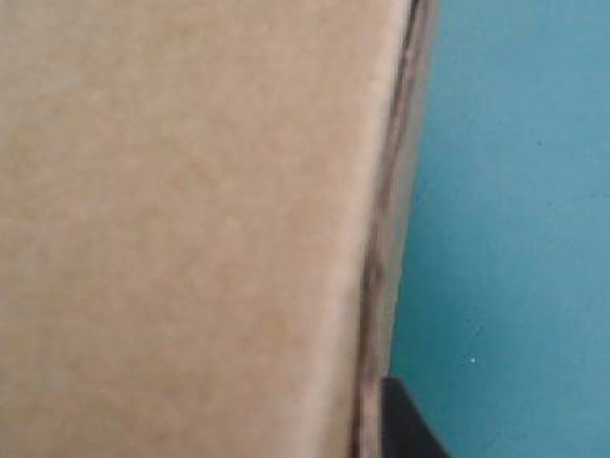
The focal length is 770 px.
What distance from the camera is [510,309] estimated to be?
256mm

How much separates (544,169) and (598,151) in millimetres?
18

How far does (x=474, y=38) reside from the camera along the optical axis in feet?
0.849

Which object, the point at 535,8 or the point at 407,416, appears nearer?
the point at 407,416

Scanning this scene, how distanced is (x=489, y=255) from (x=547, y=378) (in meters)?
0.044

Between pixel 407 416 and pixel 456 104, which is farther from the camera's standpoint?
pixel 456 104

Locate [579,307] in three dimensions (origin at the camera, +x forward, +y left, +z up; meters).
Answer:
(0.253, -0.090, -0.026)

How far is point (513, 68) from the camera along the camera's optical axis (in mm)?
257

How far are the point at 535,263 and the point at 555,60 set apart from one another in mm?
68

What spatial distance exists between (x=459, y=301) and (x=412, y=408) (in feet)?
0.506

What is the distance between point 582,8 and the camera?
25.4 centimetres

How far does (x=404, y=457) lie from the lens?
0.093 metres

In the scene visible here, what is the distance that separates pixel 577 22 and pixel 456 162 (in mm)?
60

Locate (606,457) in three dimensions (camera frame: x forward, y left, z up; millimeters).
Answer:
(252, -98, -74)

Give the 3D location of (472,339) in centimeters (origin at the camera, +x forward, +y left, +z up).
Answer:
(25.8, -5.6, -3.7)

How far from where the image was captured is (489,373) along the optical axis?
0.842ft

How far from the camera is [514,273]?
25.6 cm

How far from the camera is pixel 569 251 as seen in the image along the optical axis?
0.254 meters

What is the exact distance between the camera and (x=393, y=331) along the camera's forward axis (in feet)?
0.855

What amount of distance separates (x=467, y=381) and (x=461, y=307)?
0.025m
